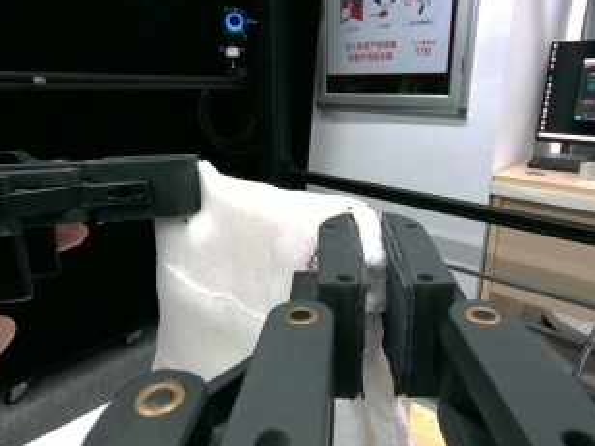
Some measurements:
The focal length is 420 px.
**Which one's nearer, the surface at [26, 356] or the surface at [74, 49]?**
The surface at [74, 49].

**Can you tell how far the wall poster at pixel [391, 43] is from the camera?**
141 centimeters.

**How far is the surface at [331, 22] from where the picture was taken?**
156 centimeters.

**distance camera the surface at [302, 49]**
144 centimeters.

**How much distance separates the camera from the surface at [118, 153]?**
134 centimeters.

